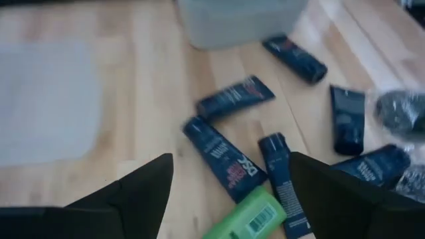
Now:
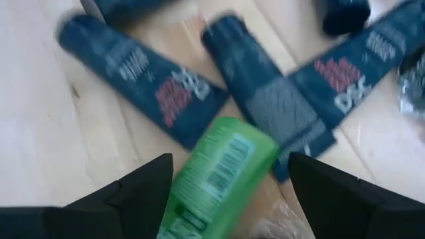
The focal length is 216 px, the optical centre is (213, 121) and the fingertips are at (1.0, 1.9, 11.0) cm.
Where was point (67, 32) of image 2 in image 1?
[189, 127]
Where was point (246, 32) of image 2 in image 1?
[285, 146]
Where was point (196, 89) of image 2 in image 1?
[249, 170]
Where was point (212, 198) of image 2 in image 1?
[250, 235]
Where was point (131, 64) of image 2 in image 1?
[218, 150]
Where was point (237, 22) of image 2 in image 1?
[281, 139]
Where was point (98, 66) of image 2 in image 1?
[200, 147]
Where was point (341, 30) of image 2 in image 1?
[345, 153]
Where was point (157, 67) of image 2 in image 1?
[231, 154]
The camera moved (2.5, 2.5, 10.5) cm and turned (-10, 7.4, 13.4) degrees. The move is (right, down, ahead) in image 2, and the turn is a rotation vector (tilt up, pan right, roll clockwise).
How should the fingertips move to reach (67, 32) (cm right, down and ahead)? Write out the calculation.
Match in image 1: (189, 127)
Lens distortion: small
With the camera's turn undone = (189, 127) rotated by (10, -7.4, -13.4) degrees = (158, 98)
Shift in x = 158 - 67 = 91 px
Pixels from centre = 158 - 213 = -55 px
Depth = (focal length × move right - pixels from centre × move ahead) / shift = (216 × 2.5 - (-55) × 10.5) / 91 = (540 - (-577.5)) / 91 = 1117.5 / 91 = 12.3 cm
Right of the camera ≈ -8.5 cm
Down from the camera ≈ -5.1 cm
Offset = (right, down, depth) - fingertips = (-8.5, -5.1, 12.3) - (1.0, 1.9, 11.0) = (-9.5, -7.0, 1.3) cm
Would the fingertips close on that exact spot? no
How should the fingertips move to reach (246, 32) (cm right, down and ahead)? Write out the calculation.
Match in image 1: (285, 146)
Lens distortion: small
With the camera's turn undone = (285, 146) rotated by (10, -7.4, -13.4) degrees = (255, 95)
Shift in y = 95 - 32 = 63 px
Pixels from centre = 95 - 121 = -26 px
Depth = (focal length × move down - pixels from centre × move ahead) / shift = (216 × 2.5 - (-26) × 10.5) / 63 = (540 - (-273)) / 63 = 813 / 63 = 12.9 cm
Right of the camera = (x - centre x) × depth / focal length = (246 - 213) × 12.9 / 216 = 2.0 cm
Down from the camera = (y - centre y) × depth / focal length = (32 - 121) × 12.9 / 216 = -5.3 cm
Offset = (right, down, depth) - fingertips = (2.0, -5.3, 12.9) - (1.0, 1.9, 11.0) = (1.0, -7.2, 1.9) cm
Would the fingertips close on that exact spot? no
